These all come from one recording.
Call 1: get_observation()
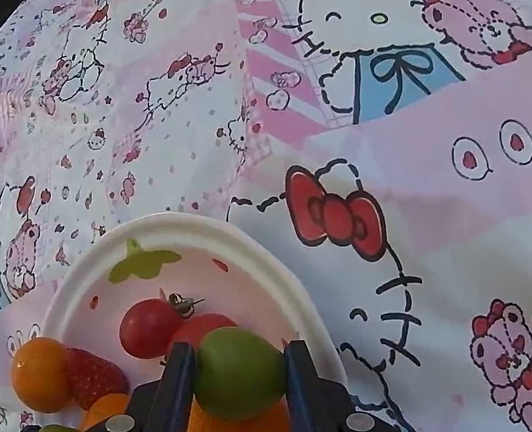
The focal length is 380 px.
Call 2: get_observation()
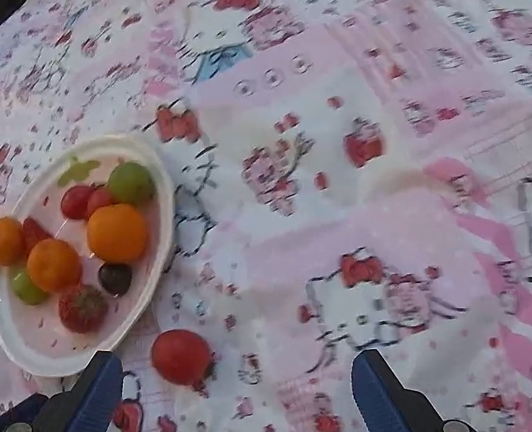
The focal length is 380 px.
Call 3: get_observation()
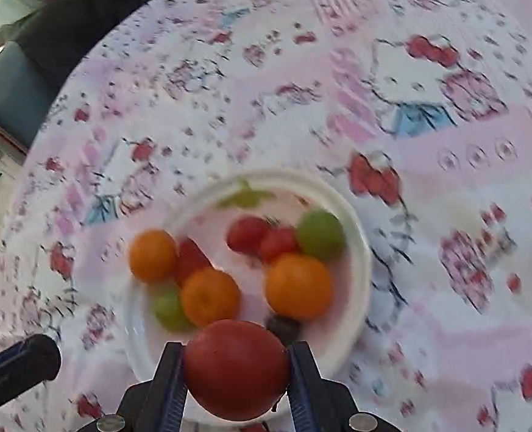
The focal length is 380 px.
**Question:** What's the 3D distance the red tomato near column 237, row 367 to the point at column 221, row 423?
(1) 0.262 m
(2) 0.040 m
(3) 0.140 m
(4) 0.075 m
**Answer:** 3

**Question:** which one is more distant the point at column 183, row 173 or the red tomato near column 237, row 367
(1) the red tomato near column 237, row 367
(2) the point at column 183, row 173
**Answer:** 2

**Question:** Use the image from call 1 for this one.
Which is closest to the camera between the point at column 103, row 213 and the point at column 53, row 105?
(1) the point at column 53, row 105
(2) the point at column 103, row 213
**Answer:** 2

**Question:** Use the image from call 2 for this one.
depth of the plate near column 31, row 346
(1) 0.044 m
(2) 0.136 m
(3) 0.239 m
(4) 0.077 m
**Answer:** 3

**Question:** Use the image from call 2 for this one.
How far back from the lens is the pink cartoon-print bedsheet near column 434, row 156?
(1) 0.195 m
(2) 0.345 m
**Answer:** 1

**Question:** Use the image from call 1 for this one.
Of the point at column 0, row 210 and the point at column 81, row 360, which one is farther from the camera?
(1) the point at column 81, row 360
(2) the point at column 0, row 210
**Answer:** 2

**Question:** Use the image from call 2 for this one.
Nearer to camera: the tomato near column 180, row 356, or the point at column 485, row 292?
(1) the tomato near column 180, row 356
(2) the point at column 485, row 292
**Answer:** 2

